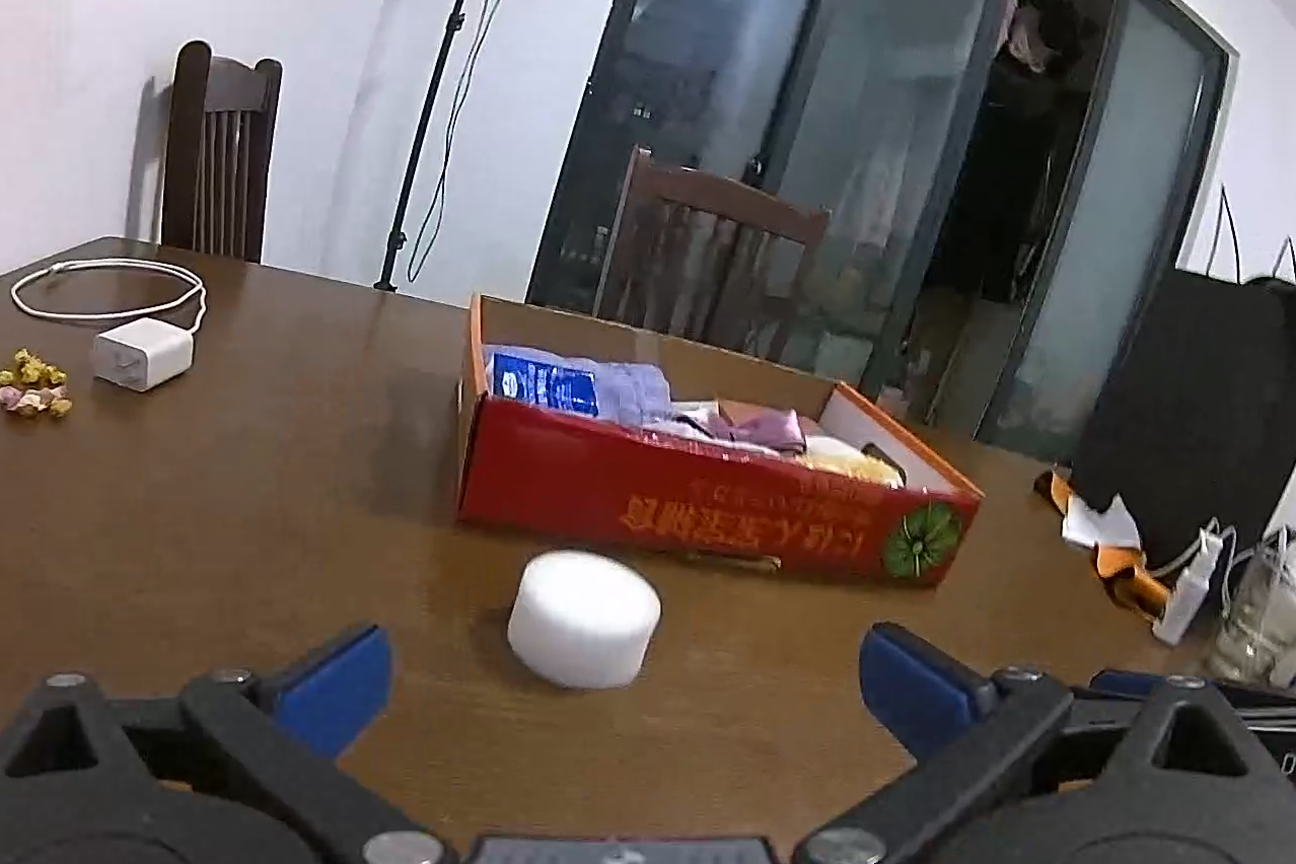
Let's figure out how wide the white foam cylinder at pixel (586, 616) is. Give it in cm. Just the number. 5.6
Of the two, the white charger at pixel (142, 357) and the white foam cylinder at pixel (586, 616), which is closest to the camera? white foam cylinder
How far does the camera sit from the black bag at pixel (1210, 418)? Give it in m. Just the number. 0.623
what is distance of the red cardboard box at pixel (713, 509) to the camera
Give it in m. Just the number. 0.412
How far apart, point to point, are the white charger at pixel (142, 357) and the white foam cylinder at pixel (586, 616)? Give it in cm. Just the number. 32.0
